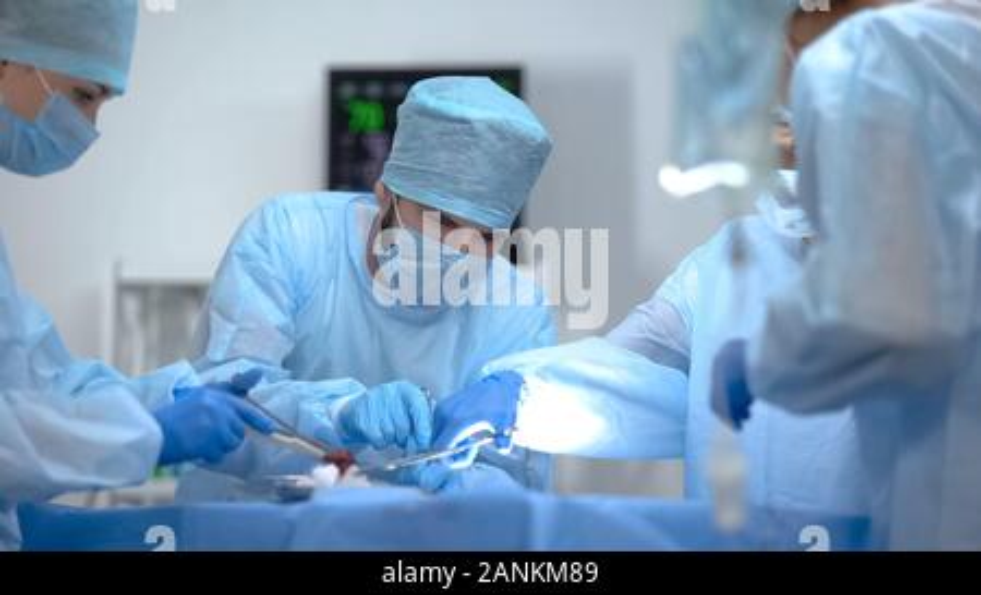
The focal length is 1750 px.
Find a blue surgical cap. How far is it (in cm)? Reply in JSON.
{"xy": [467, 151], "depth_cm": 278.6}
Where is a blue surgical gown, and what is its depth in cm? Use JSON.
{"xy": [676, 382], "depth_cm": 264.4}
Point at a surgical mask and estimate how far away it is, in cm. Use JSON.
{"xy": [417, 264], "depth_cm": 285.9}
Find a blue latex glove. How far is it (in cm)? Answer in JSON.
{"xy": [208, 423], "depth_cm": 229.9}
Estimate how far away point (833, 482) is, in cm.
230.0
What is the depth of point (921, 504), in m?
2.136
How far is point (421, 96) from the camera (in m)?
2.825
